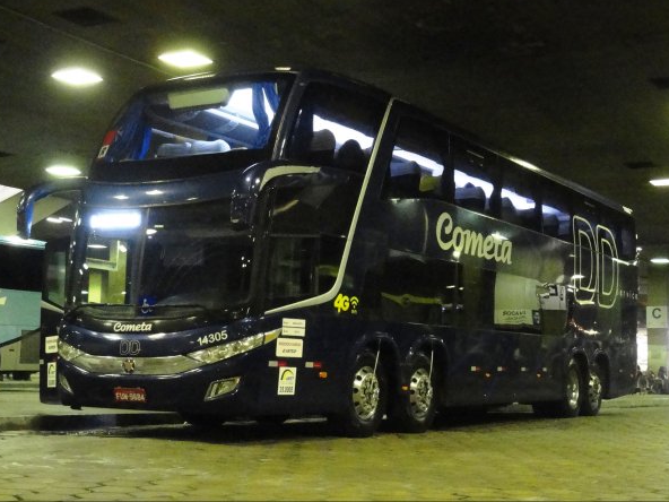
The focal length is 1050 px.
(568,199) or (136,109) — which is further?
(568,199)

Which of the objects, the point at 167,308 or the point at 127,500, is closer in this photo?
the point at 127,500

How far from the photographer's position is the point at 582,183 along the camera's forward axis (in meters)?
24.3

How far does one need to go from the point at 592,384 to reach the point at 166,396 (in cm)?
1138

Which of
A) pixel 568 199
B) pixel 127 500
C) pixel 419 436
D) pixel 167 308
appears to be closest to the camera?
pixel 127 500

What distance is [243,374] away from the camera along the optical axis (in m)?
11.1

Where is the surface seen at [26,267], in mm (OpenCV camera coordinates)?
(-7802, 415, 26664)

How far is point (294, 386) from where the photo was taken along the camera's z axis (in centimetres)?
1166

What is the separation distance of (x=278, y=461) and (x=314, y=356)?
2222mm

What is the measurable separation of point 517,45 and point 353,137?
2.84 meters

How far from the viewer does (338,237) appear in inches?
480

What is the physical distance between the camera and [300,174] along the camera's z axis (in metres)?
11.4

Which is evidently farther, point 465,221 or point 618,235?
point 618,235

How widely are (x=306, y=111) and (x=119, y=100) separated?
6.82 metres

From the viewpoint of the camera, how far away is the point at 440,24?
13.0 m

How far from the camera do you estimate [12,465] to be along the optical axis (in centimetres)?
883

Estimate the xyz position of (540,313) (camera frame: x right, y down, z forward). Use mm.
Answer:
(3469, 1055, 17670)

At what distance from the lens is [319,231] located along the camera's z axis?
11885mm

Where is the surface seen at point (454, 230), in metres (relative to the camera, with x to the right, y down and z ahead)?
(1.68, -0.29, 14.71)

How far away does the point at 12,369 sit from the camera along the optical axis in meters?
26.0

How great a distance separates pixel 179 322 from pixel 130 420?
4083 millimetres

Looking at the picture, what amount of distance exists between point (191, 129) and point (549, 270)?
26.2 ft

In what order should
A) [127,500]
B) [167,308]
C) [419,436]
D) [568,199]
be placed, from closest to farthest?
[127,500] < [167,308] < [419,436] < [568,199]
